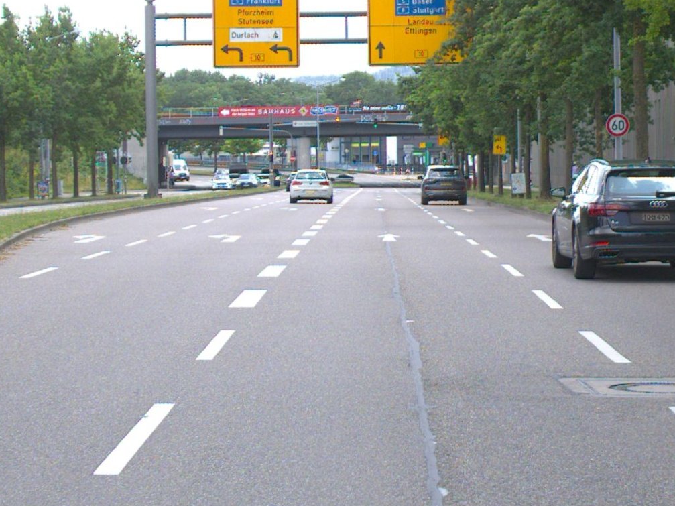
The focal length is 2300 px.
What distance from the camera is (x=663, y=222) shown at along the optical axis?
84.4 ft

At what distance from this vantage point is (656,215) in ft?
85.2

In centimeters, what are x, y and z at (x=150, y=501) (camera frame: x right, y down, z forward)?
(-79, 104, 977)

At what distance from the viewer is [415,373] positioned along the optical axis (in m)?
15.2

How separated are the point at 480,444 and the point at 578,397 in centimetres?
244

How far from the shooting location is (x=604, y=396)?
553 inches

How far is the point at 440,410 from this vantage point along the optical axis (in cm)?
1287

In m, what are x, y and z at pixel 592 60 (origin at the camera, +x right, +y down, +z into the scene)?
(7.31, -5.46, 65.39)

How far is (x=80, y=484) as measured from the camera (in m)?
10.3

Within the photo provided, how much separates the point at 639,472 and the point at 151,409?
3361mm

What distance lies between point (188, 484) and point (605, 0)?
1819 inches

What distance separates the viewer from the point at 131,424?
12.5m

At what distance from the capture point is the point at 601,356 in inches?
662

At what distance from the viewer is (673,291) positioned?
24.5m

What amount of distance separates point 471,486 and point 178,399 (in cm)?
371

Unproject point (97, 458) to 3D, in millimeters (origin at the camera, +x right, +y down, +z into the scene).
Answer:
(-1161, 984, 11169)

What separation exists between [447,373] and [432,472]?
457 centimetres
